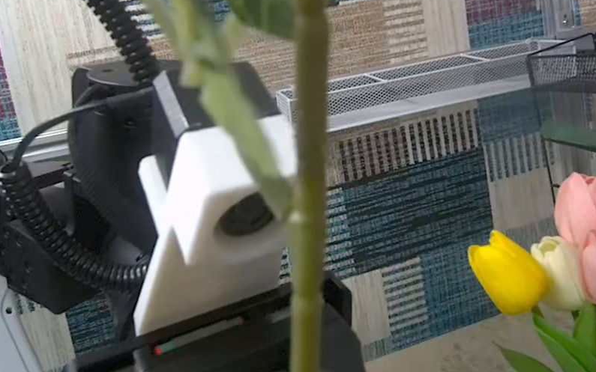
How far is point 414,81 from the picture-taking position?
750 millimetres

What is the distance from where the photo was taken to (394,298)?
33.74 inches

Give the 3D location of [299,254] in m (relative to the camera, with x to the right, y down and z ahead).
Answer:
(0.000, 0.009, 0.074)

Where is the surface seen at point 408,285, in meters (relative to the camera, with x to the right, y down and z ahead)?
(0.183, 0.148, 0.858)

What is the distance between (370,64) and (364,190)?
7.30 inches

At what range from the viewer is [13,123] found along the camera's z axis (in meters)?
0.670

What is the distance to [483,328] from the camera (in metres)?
0.813

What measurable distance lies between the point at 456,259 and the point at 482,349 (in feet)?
0.487

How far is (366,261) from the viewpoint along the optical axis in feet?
2.731

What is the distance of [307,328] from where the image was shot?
0.257 feet

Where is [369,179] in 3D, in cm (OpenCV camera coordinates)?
(11.5, -1.4, 80.7)

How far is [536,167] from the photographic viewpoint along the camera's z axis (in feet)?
2.875

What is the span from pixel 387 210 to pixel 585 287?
53.9 centimetres

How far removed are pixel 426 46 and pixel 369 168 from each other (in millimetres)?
203

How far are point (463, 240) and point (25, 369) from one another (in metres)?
0.666

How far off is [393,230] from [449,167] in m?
0.136

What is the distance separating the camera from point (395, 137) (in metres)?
0.803

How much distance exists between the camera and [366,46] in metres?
0.762
